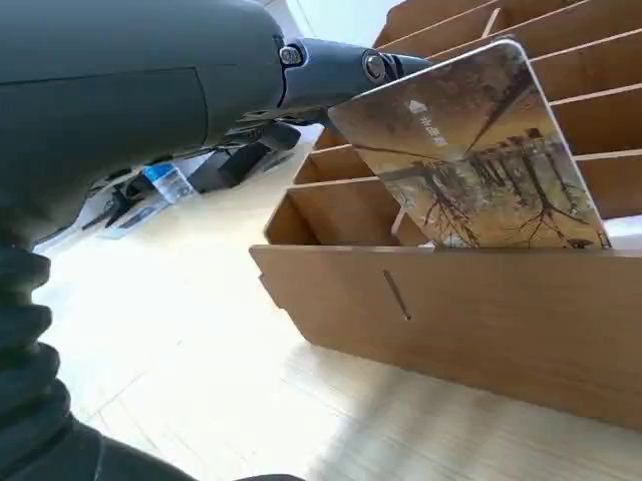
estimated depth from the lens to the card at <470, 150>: 99 mm
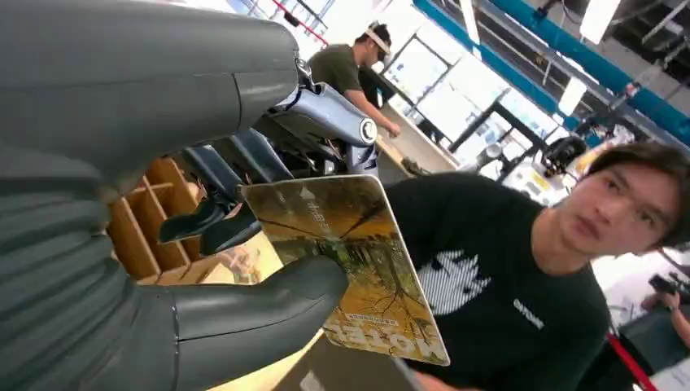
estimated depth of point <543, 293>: 606 mm
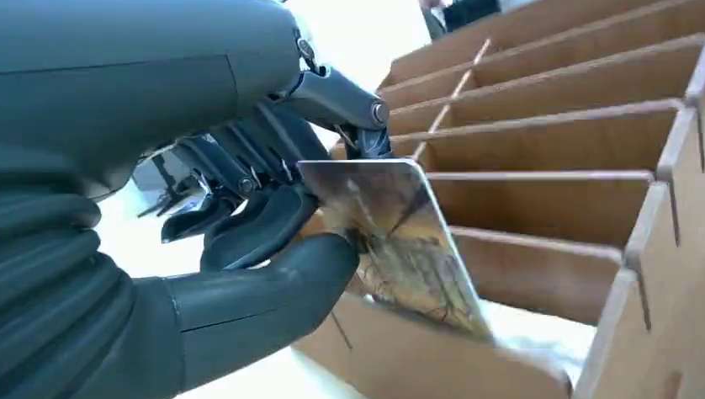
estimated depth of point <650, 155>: 119 mm
